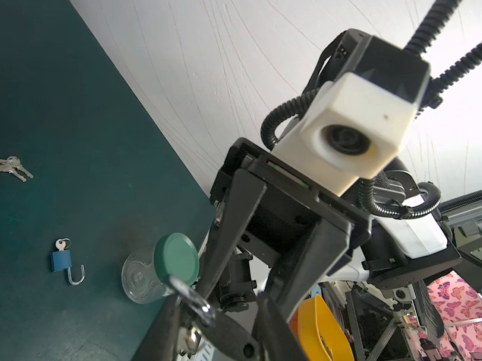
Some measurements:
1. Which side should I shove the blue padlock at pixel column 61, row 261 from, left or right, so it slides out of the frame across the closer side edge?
right
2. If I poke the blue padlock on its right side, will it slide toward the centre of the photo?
no
